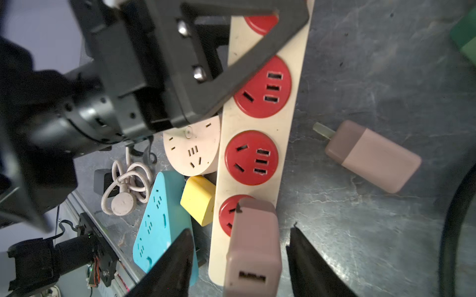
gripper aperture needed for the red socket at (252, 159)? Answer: 0.03 m.
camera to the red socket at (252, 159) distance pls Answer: 0.11 m.
